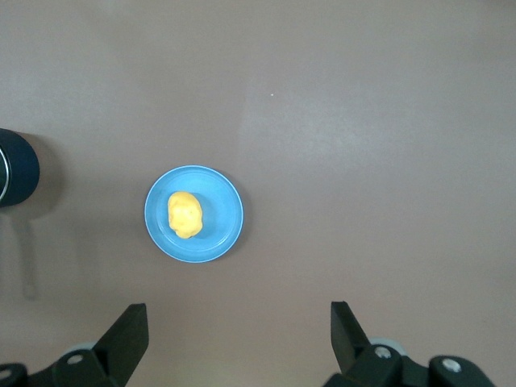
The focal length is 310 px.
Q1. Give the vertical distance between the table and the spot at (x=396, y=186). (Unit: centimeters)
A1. Relative to the table, the height of the spot at (x=396, y=186) is 0.0 cm.

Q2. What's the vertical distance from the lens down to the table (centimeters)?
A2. The camera is 62.9 cm above the table.

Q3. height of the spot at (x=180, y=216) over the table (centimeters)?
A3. Relative to the table, the height of the spot at (x=180, y=216) is 5.4 cm.

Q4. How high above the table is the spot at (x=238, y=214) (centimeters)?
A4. Relative to the table, the height of the spot at (x=238, y=214) is 1.8 cm.

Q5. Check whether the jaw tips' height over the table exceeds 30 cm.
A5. yes

